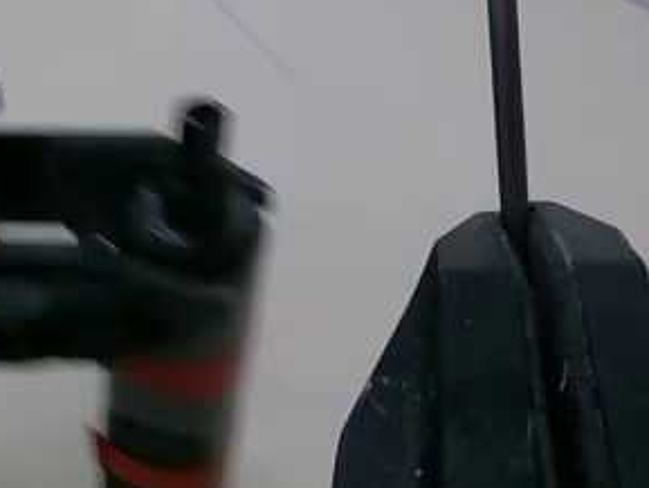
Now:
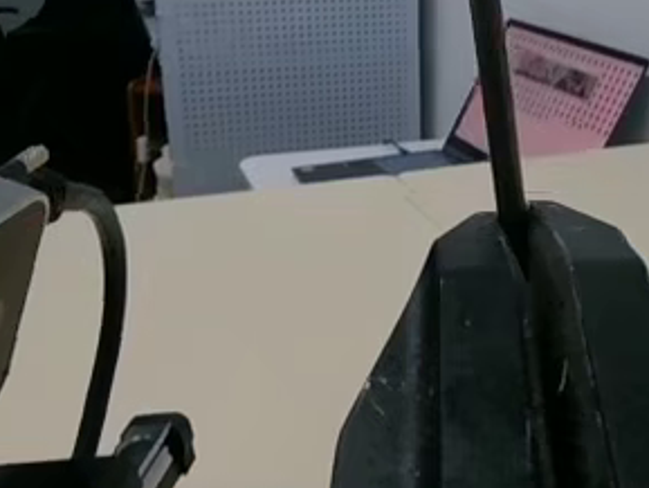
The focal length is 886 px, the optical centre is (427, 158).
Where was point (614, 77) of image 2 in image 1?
out of view
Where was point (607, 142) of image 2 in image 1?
out of view
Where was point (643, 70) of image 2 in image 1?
out of view
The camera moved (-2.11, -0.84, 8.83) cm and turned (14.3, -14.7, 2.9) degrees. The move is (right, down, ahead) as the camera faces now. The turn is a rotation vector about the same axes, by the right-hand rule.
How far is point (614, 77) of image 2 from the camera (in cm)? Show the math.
Same point in image 1: out of view, so can't triangulate
Estimated depth ≈ 107.0 cm
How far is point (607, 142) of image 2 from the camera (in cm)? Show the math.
Same point in image 1: out of view, so can't triangulate
Estimated depth ≈ 104.6 cm
